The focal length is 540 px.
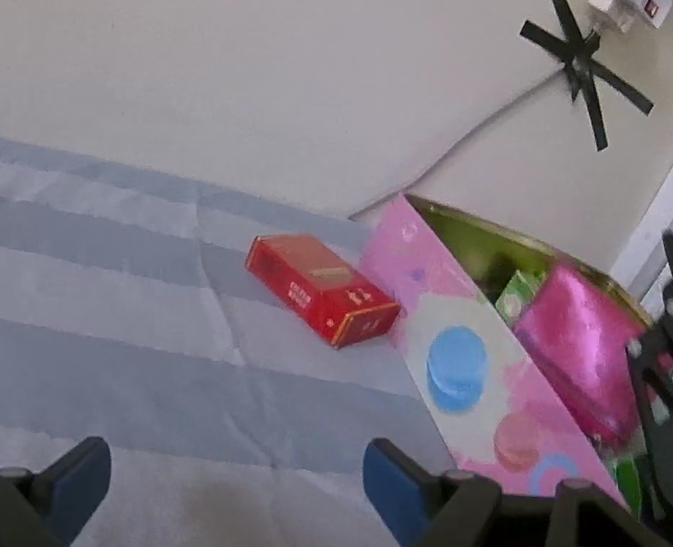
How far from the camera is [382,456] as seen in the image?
12.7 centimetres

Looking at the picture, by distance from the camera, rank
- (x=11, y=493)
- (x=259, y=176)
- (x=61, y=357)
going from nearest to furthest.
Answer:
(x=11, y=493)
(x=61, y=357)
(x=259, y=176)

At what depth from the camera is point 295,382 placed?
0.272 meters

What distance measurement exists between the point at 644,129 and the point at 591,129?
8.5cm

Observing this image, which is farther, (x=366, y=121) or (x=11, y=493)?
(x=366, y=121)

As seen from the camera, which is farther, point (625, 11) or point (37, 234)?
point (625, 11)

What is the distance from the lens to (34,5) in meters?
0.314

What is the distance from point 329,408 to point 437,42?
32.9 centimetres

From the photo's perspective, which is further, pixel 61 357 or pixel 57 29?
pixel 57 29

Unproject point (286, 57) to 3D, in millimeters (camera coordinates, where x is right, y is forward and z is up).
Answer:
(-34, 403, 173)

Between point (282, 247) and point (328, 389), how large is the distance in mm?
94

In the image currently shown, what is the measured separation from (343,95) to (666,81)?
398 mm

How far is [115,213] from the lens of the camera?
328 millimetres

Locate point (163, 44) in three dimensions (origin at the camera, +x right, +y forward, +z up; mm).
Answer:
(-124, 366, 177)

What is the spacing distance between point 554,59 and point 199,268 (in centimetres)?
39.5

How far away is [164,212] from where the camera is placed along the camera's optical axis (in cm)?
35.7

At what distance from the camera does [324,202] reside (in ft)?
1.603

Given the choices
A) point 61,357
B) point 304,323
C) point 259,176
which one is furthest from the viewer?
point 259,176

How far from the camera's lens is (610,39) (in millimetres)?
471

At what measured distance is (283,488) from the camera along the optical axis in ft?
0.711

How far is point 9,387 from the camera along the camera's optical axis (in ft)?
0.608

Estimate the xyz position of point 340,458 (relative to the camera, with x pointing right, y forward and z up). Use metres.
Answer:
(0.003, 0.245, -0.087)

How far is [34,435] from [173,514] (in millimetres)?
62
